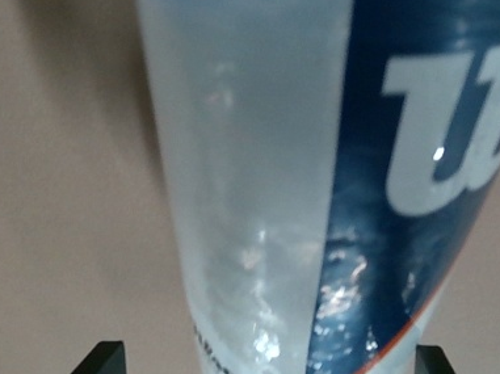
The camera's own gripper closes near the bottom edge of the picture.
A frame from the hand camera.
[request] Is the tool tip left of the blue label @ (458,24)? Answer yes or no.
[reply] Yes
